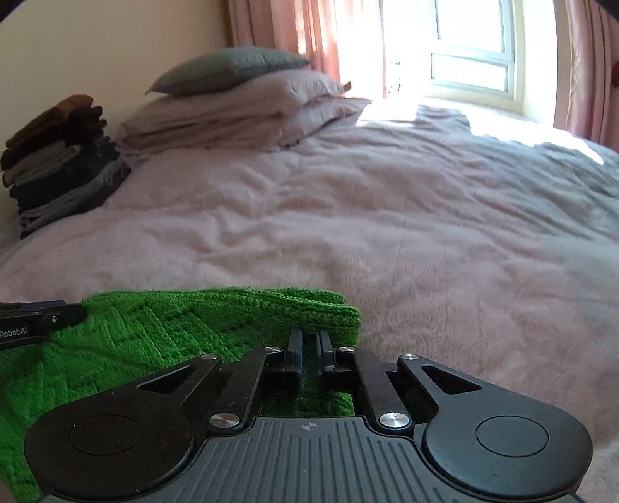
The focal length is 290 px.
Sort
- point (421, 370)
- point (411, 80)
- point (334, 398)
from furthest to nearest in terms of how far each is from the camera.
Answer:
point (411, 80)
point (334, 398)
point (421, 370)

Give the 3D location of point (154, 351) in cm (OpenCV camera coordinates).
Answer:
(-8.3, 4.4, 13.4)

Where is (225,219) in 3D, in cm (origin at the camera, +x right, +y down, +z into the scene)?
(-11.3, -6.5, 37.3)

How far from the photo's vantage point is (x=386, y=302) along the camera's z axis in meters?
0.201

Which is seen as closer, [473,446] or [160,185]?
[473,446]

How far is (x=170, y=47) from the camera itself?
116.9 cm

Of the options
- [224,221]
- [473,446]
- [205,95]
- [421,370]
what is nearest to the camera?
[473,446]

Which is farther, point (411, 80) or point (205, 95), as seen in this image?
point (411, 80)

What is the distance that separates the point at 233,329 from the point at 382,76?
175.7cm

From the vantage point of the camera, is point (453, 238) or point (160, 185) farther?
point (160, 185)

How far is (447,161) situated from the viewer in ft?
1.584

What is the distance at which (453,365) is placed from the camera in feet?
0.503

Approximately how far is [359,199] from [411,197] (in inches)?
2.83

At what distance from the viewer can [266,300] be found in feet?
0.469

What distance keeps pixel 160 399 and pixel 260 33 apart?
83.37 inches

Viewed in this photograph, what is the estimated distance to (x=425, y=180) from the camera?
394mm

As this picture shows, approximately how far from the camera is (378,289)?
21.3cm

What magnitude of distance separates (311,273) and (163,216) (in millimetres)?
286

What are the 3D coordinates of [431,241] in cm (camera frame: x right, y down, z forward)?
(12.3, -2.7, 27.3)

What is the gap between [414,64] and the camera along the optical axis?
1865 mm

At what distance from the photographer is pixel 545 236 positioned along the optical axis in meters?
0.261

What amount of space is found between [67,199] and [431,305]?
2.497 ft

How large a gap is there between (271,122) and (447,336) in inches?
24.22
